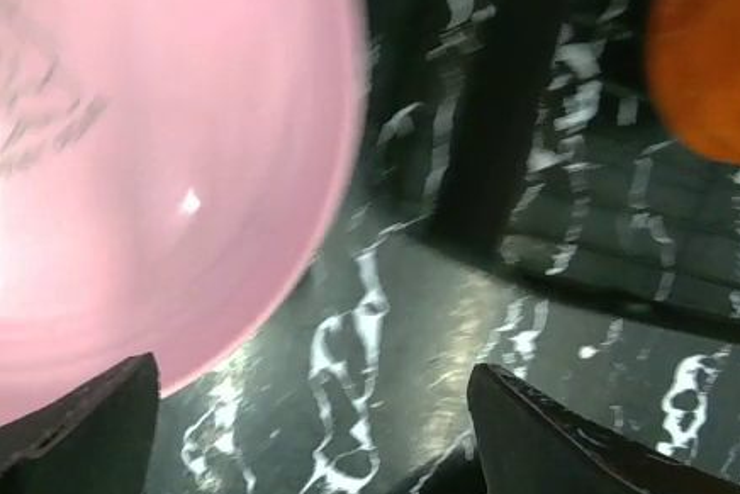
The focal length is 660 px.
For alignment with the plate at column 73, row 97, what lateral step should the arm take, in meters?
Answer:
Left by 0.072 m.
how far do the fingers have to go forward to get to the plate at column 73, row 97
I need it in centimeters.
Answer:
Approx. 8.4 cm.
